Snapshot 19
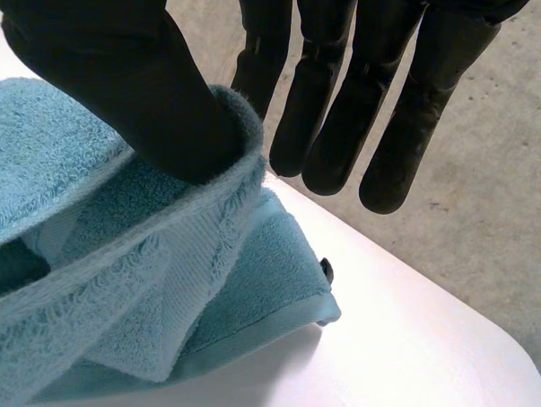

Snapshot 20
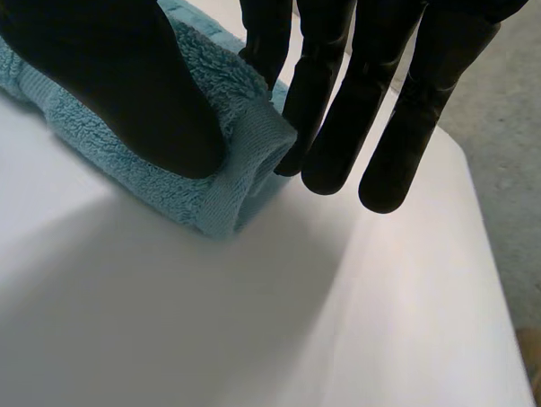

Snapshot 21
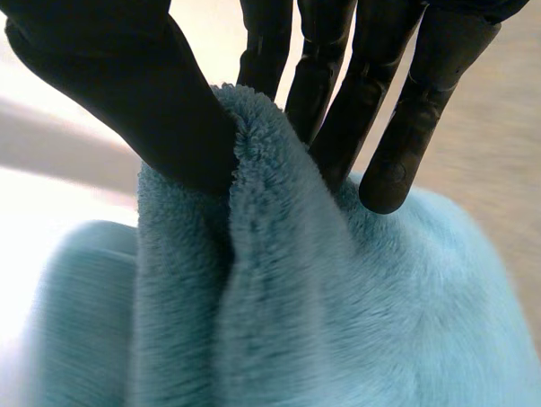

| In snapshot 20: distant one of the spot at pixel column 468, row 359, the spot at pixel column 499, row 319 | the spot at pixel column 499, row 319 |
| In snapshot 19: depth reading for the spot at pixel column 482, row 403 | 36.7 cm |
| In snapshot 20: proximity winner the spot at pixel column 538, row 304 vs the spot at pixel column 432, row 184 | the spot at pixel column 432, row 184 |
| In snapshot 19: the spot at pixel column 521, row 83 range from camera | 47.4 cm |
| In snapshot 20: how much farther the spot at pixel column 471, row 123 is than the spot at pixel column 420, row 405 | 42.8 cm |
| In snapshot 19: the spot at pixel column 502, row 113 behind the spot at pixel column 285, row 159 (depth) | 34.6 cm |
